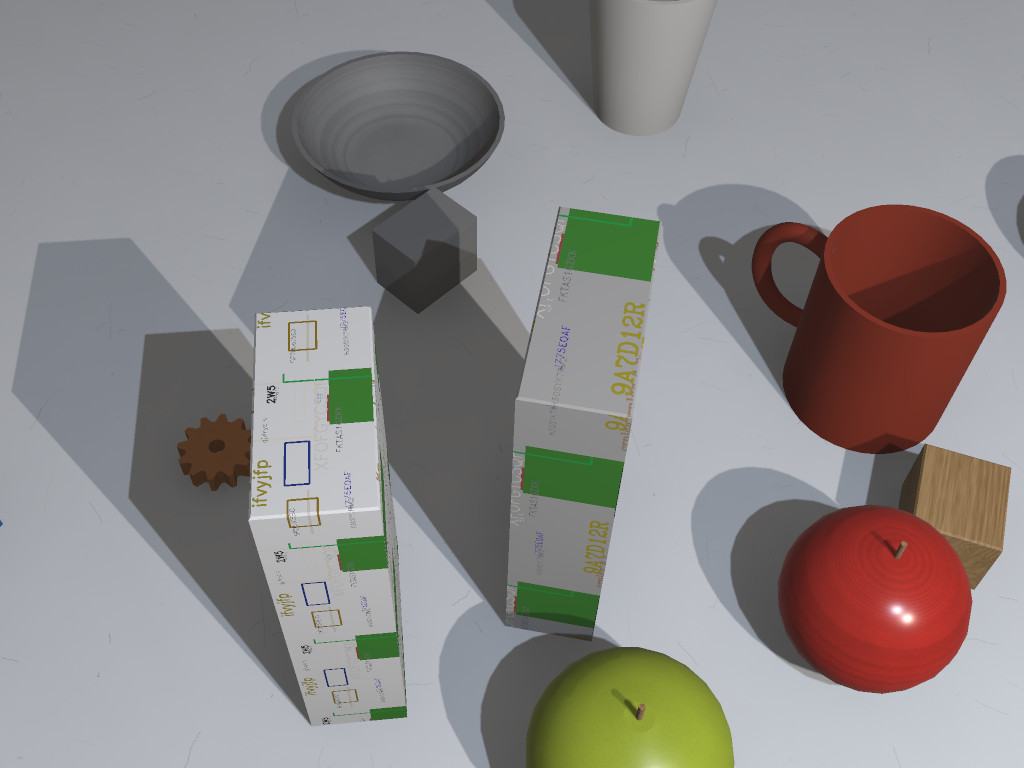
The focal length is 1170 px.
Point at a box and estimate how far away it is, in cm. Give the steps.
Position in the image: (576, 417)
Edges: (515, 411), (629, 432)
Size in pixels = √((629 − 515)² + (432 − 411)²) = 116 px
Real size ≈ 3.9 cm
Distance = focal length × real size / size in pixels = 1170 × 3.9 / 116 = 39.3 cm
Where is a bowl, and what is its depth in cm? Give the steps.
Position in the image: (398, 124)
Edges: (292, 126), (503, 126)
Size in pixels = 503 − 292 = 211 px
Real size ≈ 12.3 cm
Distance = focal length × real size / size in pixels = 1170 × 12.3 / 211 = 68.2 cm
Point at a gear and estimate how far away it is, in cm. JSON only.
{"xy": [206, 447], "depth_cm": 57.2}
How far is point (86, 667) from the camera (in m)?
0.514
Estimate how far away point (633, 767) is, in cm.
42.1
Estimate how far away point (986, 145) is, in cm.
73.3
